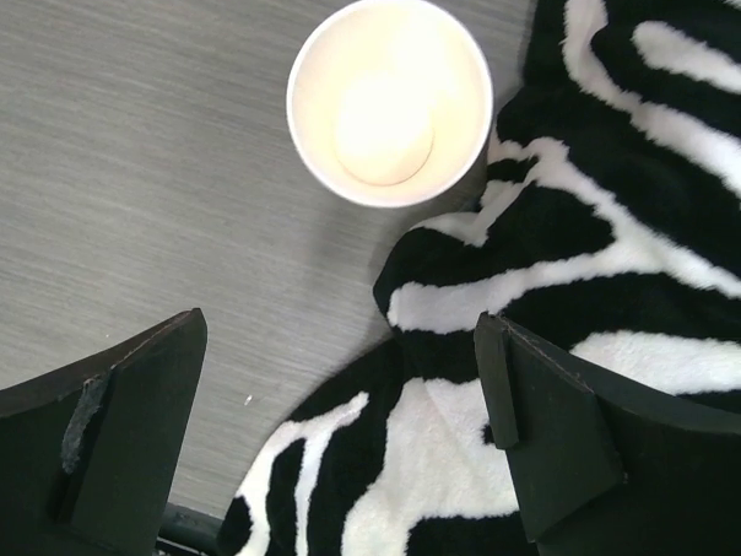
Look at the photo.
How far do I shift left or right to line up with the cup?
Options: left 0.027 metres | right 0.027 metres
right 0.027 metres
How far does the cup lie from the point of view of this shot?
Options: 0.289 metres | 0.494 metres
0.289 metres
